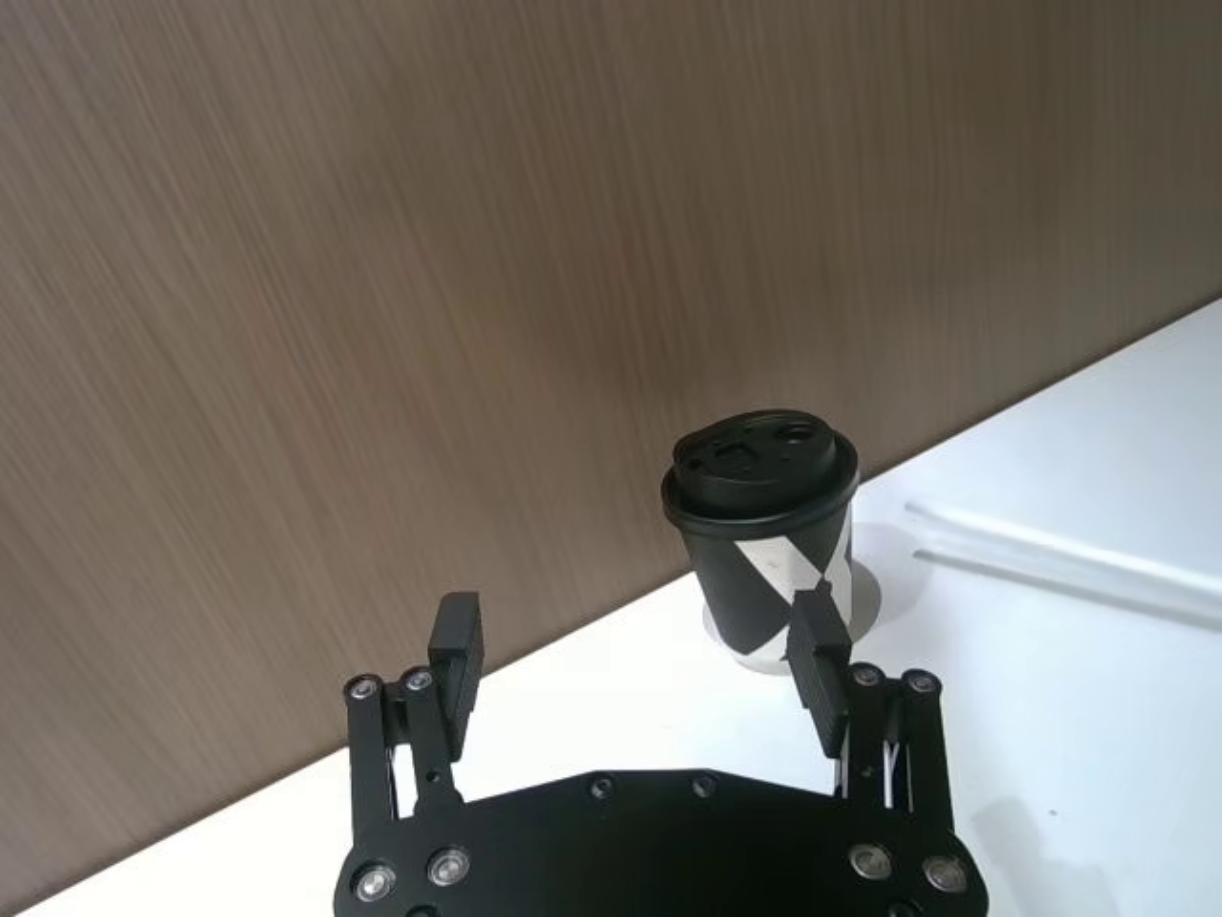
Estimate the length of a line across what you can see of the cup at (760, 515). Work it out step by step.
True span ≈ 12.5 cm
Endpoints: (760, 411), (760, 671)
Span in the image = 671 - 411 = 260 px
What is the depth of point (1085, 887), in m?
0.240
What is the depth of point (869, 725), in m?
0.148
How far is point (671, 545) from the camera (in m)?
0.446
